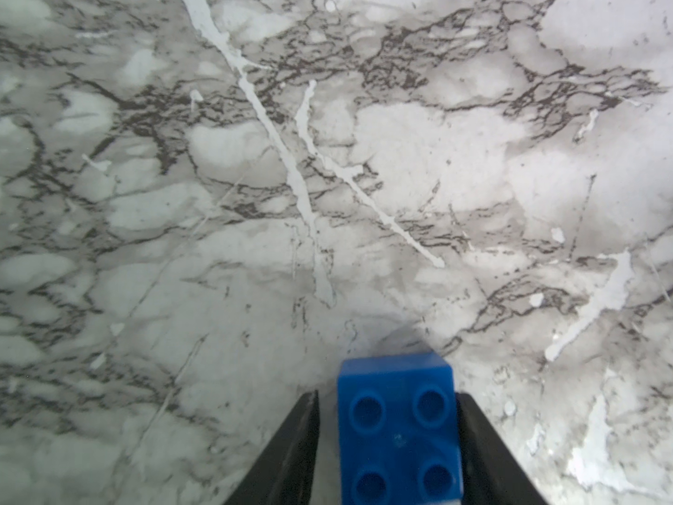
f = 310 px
Right now, the blue lego brick at 398,429 is 0.7 inches from the gripper tips.
